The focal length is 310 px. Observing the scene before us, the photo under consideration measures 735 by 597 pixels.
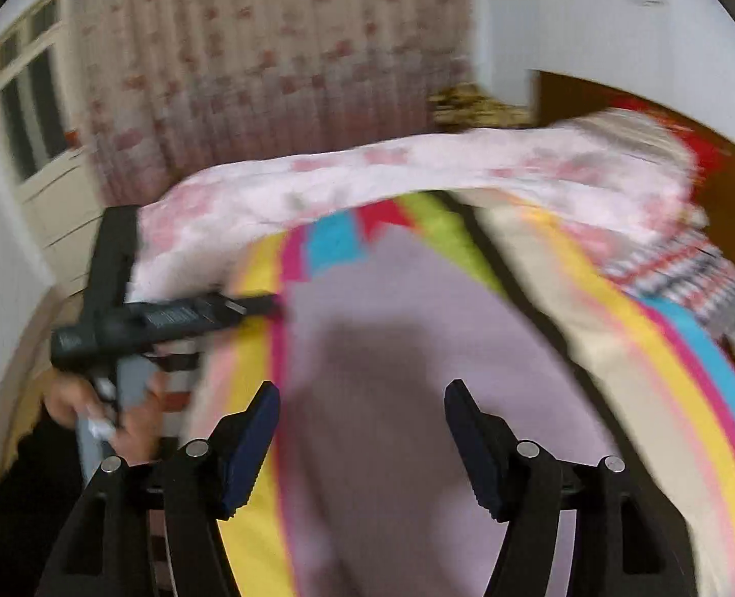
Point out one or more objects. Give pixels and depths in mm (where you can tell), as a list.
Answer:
- window (24, 105)
- pants (411, 379): 210 mm

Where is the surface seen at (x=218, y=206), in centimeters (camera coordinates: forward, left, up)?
(64.0, 33.6, 21.1)

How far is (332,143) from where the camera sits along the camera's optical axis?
5.477 feet

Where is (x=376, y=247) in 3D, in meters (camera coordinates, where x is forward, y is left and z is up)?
(0.316, -0.009, 0.052)

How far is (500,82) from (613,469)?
2242 mm

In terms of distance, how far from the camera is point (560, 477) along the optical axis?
6.0 cm

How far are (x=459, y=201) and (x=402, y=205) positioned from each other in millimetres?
74

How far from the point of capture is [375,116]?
63.69 inches

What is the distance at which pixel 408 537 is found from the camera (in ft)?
0.44

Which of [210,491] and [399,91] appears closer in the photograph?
[210,491]

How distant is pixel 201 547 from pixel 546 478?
0.08 meters

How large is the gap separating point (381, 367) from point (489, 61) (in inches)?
88.68

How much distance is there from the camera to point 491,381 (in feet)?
0.66

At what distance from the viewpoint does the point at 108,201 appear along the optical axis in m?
1.37

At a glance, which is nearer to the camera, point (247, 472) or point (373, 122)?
point (247, 472)

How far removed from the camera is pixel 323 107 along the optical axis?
1.51 m

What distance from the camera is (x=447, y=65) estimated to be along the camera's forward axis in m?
1.53

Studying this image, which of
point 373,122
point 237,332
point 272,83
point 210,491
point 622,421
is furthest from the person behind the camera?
point 373,122
